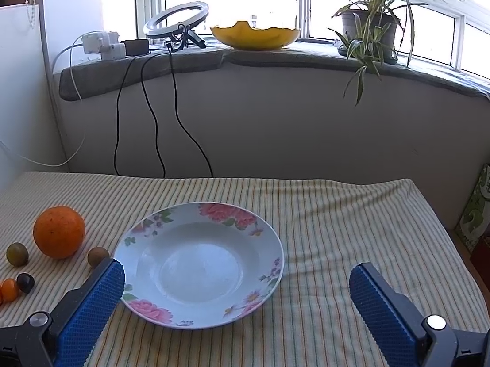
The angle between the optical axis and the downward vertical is 58°.
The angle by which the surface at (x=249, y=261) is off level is 32°.
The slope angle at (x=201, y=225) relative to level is 30°.
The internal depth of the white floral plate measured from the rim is 2.7 cm.
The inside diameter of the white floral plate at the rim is 16.1 cm.
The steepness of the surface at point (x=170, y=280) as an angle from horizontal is 4°.
